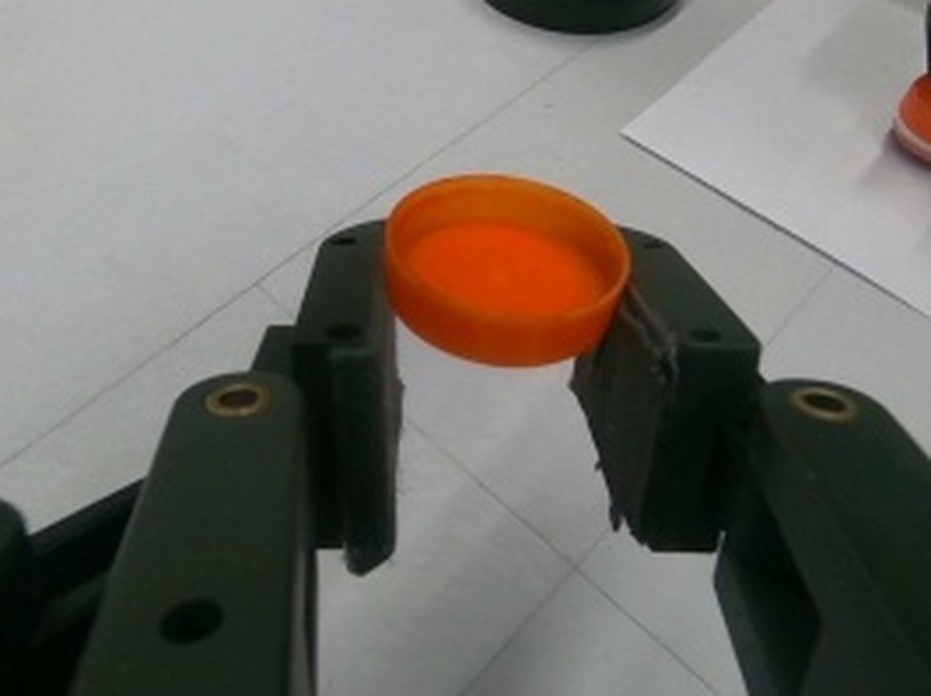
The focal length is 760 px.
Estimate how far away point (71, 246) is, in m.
0.176
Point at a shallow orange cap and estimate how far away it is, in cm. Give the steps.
Position in the image: (505, 267)
Edges: (386, 271), (628, 271)
Apparent size = 628 − 386 = 242 px
True size ≈ 2.9 cm
Distance = focal length × true size / apparent size = 760 × 2.9 / 242 = 9.1 cm
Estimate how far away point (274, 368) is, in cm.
8.5
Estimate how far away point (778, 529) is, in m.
0.073
